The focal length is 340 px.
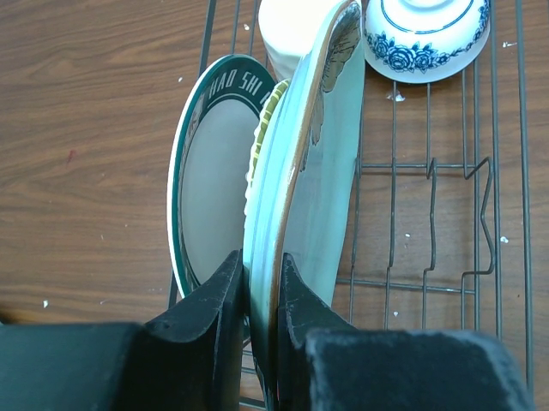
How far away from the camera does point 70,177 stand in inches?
17.01

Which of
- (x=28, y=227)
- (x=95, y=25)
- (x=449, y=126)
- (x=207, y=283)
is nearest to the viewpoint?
(x=207, y=283)

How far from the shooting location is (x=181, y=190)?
0.551 ft

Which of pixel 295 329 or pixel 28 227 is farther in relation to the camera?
pixel 28 227

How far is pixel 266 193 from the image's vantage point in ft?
0.38

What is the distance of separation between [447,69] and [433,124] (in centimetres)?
5.2

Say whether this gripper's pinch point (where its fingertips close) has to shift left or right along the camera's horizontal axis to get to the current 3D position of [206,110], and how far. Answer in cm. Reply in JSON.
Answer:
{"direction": "left", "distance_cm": 3.3}

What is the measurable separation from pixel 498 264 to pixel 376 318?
4.65 inches

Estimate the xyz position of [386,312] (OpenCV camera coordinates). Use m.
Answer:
(0.098, 0.096, 0.307)

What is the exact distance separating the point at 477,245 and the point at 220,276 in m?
0.27

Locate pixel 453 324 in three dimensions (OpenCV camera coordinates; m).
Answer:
(0.154, 0.103, 0.294)

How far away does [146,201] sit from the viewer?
0.40 metres

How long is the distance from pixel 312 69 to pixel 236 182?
115mm

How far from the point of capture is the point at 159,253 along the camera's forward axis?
379 mm

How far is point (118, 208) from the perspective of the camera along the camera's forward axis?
404 millimetres

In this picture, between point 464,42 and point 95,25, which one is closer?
point 464,42

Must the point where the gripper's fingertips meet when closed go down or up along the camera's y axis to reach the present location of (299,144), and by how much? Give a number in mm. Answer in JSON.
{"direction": "up", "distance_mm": 46}

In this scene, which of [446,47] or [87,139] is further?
[87,139]

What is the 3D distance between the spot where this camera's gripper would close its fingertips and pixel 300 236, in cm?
3.9

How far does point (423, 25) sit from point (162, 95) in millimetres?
304

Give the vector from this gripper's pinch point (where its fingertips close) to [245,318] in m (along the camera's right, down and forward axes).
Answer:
(-0.004, 0.016, -0.026)

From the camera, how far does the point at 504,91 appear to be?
31.9 cm

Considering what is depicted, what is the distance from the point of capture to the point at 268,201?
11.3 cm

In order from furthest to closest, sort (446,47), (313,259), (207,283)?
1. (446,47)
2. (313,259)
3. (207,283)

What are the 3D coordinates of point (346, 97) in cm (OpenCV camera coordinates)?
(4.1, -6.9, 20.6)

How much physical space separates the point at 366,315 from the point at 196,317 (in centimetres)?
26.4

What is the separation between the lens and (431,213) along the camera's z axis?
12.37 inches
